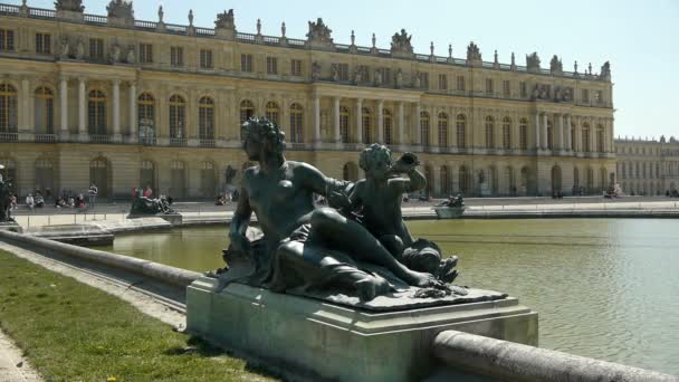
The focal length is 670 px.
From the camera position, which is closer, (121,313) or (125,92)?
(121,313)

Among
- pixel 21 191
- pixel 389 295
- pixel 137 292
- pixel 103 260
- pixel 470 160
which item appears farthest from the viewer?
pixel 470 160

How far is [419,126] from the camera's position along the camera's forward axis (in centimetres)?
6344

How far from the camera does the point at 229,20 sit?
55.1 metres

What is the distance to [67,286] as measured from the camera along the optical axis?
9.72 meters

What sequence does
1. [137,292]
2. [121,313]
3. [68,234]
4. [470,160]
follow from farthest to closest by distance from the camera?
1. [470,160]
2. [68,234]
3. [137,292]
4. [121,313]

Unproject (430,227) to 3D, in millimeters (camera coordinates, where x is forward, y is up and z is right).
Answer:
(25172, -1354, 3395)

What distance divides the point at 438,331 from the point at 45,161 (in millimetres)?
48614

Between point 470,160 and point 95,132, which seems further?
point 470,160

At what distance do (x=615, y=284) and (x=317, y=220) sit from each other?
6.60 metres

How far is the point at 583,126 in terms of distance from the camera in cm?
7575

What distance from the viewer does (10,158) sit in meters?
46.4

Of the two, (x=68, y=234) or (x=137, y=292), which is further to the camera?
(x=68, y=234)

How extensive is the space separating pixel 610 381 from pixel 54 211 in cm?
3761

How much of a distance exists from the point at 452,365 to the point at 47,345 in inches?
150

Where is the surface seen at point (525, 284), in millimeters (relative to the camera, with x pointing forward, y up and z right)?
(10000, -1382, 2755)

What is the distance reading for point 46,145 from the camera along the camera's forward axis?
47.5 meters

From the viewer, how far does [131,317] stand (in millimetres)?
7273

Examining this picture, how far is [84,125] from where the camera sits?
48.4 metres

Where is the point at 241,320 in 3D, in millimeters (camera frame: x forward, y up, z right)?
(5492, -1050, -795)

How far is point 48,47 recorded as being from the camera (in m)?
48.2

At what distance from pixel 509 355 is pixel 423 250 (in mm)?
1568

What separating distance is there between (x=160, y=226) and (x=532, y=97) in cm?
5502
